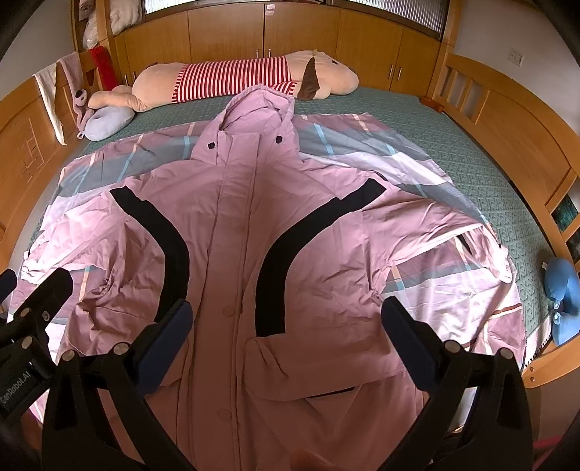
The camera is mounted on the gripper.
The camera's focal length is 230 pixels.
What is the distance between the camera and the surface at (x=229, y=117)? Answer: 56.7 cm
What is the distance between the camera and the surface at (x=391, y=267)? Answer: 34.9 cm
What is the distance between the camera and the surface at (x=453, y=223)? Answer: 31.8 cm
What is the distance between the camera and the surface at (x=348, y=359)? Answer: 23.3 cm
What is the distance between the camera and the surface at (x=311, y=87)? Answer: 78.5 cm
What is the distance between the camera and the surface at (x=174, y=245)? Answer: 37.2 cm
